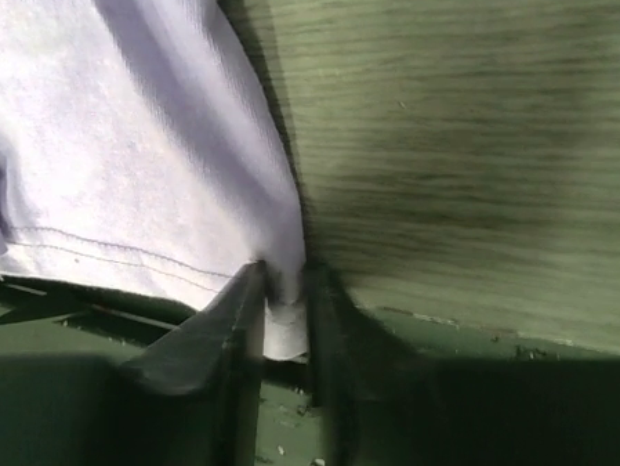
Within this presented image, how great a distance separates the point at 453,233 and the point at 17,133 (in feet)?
0.451

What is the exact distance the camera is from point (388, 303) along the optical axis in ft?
0.474

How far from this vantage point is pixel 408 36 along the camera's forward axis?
0.345 feet

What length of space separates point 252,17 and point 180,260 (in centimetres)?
7.7

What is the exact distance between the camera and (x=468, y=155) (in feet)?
0.369

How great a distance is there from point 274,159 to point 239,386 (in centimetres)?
6.0

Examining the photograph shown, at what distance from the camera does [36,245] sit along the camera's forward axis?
192 millimetres

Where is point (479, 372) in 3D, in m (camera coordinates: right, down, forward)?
(0.011, 0.009, 0.035)

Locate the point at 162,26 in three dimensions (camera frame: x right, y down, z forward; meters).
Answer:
(-0.035, -0.048, 0.124)

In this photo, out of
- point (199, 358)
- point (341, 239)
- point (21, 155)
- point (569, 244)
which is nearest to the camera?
point (199, 358)

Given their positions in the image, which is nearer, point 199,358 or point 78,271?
point 199,358

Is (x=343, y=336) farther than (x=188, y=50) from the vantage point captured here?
No

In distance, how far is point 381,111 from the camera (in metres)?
0.116

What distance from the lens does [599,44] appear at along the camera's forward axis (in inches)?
3.59

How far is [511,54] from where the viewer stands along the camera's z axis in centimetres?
9.8

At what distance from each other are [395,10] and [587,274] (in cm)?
6.7

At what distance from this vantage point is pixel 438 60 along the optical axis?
4.13 inches

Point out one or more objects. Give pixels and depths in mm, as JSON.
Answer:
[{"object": "lavender t-shirt", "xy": [102, 93], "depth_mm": 144}]
